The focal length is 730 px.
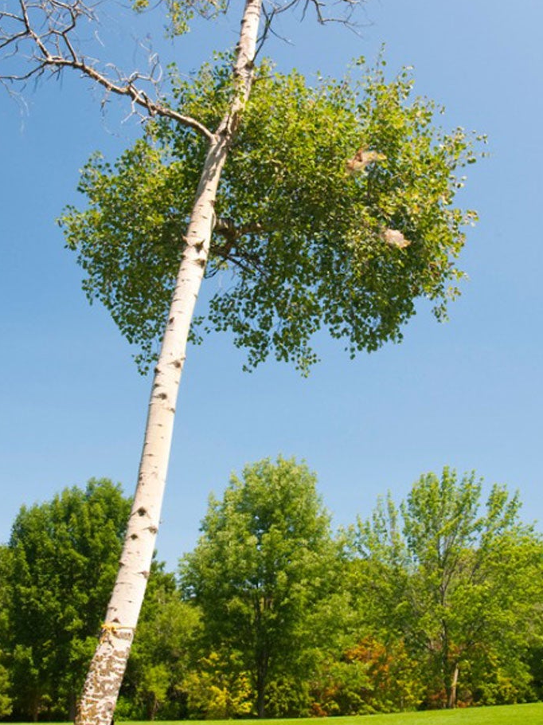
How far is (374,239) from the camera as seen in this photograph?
1143cm

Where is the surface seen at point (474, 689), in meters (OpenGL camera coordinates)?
(14.80, -23.65, -55.41)

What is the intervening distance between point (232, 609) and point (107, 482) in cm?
1371

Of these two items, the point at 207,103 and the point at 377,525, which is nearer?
the point at 207,103

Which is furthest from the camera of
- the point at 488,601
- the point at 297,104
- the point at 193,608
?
the point at 193,608

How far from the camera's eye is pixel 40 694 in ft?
177

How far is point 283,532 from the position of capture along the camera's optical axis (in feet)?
161

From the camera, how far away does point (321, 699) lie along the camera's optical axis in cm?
5454

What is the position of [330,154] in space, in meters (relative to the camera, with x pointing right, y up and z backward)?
(0.90, 3.18, -10.95)

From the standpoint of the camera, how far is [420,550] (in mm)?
49538

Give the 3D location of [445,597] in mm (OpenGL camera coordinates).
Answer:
(11119, -14924, -48235)

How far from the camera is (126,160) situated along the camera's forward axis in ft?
39.2

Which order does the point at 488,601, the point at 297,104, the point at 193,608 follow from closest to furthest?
the point at 297,104
the point at 488,601
the point at 193,608

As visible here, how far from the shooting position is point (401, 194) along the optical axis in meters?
11.2

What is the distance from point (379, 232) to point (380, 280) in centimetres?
96

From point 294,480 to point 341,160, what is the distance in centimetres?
4080

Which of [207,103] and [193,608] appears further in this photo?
[193,608]

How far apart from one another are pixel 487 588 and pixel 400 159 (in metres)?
41.4

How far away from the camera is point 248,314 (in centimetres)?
1313

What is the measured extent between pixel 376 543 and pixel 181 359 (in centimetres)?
4504

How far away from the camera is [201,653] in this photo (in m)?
50.7

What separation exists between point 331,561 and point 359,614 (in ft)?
15.2

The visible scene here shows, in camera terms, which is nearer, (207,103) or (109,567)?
(207,103)
